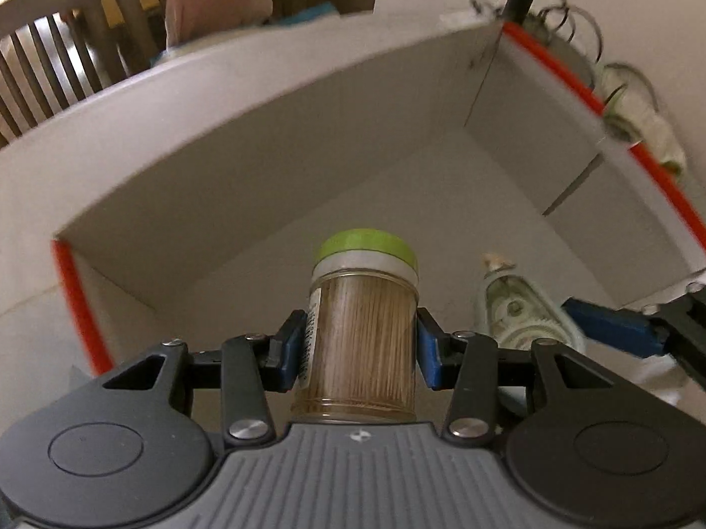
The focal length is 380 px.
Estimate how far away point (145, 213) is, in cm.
14.3
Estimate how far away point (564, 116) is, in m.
0.197
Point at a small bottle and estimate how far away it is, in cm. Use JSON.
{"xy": [359, 354], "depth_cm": 11.3}
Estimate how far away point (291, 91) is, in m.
0.148
